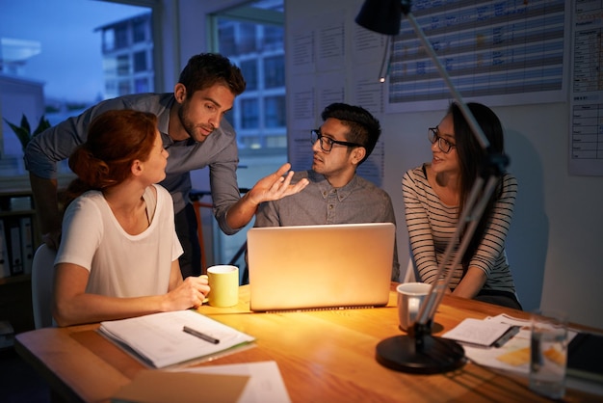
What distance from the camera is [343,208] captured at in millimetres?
2361

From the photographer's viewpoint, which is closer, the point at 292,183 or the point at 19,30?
the point at 292,183

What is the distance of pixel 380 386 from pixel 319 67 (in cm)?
249

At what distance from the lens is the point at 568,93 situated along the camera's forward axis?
228cm

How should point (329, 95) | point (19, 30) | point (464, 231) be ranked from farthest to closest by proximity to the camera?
1. point (19, 30)
2. point (329, 95)
3. point (464, 231)

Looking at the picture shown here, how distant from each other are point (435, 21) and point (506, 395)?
2.06m

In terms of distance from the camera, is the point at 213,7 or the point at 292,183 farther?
the point at 213,7

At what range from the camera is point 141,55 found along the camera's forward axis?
4.54m

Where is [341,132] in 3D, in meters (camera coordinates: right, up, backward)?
(0.17, 0.28, -2.35)

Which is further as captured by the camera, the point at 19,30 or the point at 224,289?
the point at 19,30

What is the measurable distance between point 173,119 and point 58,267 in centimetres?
107

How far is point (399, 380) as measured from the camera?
114cm

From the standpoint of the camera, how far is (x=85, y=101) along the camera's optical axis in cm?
420

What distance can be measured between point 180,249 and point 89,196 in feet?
1.23

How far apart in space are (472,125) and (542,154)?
1.32 m

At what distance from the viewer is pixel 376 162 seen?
10.1 feet

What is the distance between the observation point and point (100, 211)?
66.1 inches

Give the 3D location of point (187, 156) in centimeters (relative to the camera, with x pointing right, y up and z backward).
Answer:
(-50, 20, -249)

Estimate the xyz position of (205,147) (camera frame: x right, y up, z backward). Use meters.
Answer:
(-0.42, 0.24, -2.51)

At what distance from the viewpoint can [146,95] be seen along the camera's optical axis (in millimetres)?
2459

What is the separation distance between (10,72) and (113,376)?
3340 mm

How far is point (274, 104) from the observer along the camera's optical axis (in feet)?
15.3

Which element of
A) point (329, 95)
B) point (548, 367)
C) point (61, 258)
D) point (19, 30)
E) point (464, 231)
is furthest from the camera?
point (19, 30)
